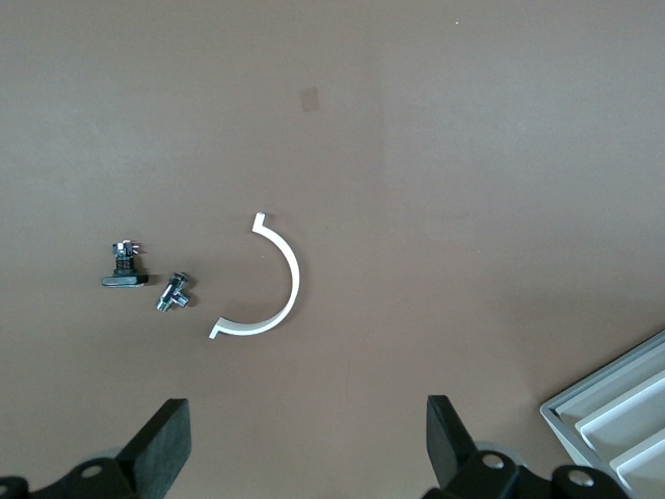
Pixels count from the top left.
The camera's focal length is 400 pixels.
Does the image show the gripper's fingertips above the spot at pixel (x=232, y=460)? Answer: Yes
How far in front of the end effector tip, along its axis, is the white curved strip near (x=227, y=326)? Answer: 0.412 m
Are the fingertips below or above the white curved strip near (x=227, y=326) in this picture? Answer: Below
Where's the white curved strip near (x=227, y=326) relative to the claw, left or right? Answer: Left
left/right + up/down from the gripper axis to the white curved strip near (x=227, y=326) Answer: 0.148 m to the left; 0.080 m down
